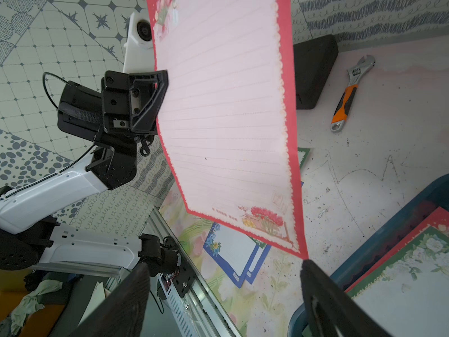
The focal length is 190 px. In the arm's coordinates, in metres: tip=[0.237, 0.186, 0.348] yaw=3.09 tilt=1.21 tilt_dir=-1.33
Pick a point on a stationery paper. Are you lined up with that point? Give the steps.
Stationery paper: at (229, 246)
Where the gripper would land, going straight down: (350, 305)
Gap right in the image ~ -0.243 m
Gap up in the image ~ 0.126 m
Image right, in the arm's axes = (cos(yaw), sin(yaw)) = (cos(3.09), sin(3.09)) = (-0.999, 0.052)
Image up, in the arm's axes = (-sin(yaw), cos(yaw)) = (-0.052, -0.999)
Move = gap right * image right + gap up * image up = -0.243 * (-0.999, 0.052) + 0.126 * (-0.052, -0.999) = (0.236, -0.139) m
Goal = tip + move = (0.237, 0.186) + (0.236, -0.139) = (0.473, 0.047) m
Distance to move = sqrt(0.236**2 + (-0.139)**2) = 0.274 m
Lined up (within 0.02 m)? 0.274 >= 0.02, so no
